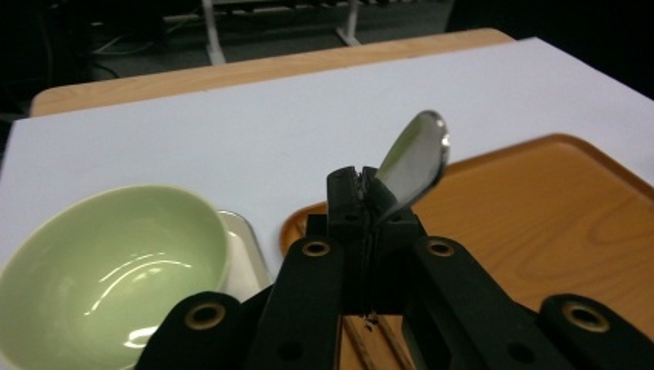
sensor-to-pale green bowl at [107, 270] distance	9.1 inches
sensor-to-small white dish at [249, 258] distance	10.6 inches
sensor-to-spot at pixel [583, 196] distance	13.5 inches
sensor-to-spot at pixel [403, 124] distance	16.1 inches
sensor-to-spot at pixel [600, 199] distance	13.4 inches
